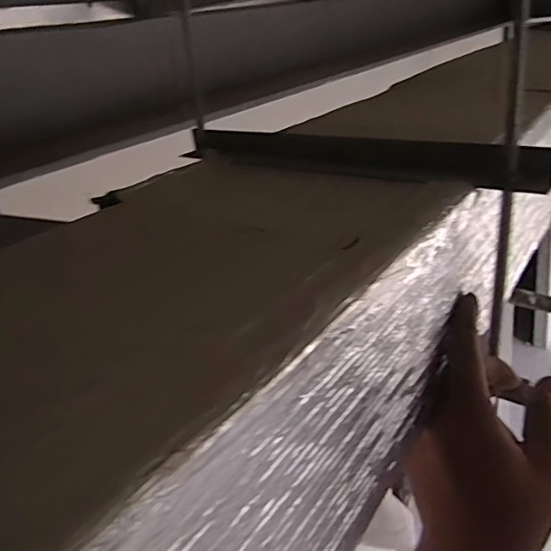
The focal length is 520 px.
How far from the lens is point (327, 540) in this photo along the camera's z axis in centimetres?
24.5

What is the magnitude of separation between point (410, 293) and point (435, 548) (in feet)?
0.525

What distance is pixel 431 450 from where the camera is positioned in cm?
33.9

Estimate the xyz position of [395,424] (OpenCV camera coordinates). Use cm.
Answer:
(6.6, 7.9, 29.6)

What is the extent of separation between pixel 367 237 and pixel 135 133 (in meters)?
0.447

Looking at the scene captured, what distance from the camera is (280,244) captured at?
28.7cm

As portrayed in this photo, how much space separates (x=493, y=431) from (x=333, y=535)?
0.128m

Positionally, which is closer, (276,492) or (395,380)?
(276,492)

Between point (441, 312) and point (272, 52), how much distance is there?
1.843 ft

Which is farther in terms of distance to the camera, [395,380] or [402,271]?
[395,380]

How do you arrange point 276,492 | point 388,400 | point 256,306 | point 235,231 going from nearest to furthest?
point 276,492 < point 256,306 < point 388,400 < point 235,231

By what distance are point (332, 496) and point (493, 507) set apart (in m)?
0.131

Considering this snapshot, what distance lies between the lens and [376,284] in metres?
0.233

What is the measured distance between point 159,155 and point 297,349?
373mm

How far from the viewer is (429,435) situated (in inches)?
13.39

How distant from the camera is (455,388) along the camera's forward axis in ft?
1.100

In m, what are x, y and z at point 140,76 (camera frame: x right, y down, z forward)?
(-0.162, -0.239, 0.602)

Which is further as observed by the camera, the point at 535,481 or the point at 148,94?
the point at 148,94

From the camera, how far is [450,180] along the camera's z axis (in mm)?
334

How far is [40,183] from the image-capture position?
54.3 cm

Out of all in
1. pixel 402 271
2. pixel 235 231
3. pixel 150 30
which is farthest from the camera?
pixel 150 30

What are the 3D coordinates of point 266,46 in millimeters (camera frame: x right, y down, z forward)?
(-13, -341, 743)

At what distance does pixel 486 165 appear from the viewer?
0.327 meters
